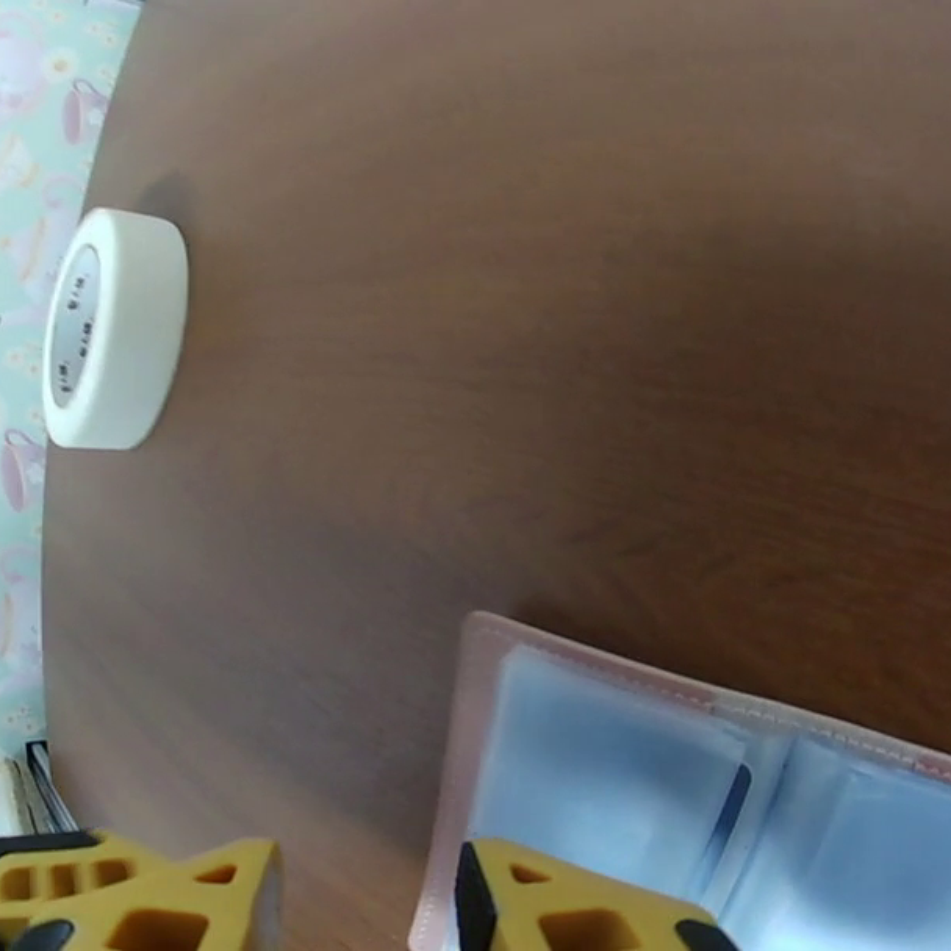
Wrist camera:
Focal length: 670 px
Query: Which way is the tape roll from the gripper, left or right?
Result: left
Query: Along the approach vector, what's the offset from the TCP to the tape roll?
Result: 189 mm
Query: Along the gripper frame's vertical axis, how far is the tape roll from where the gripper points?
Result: 42 mm up
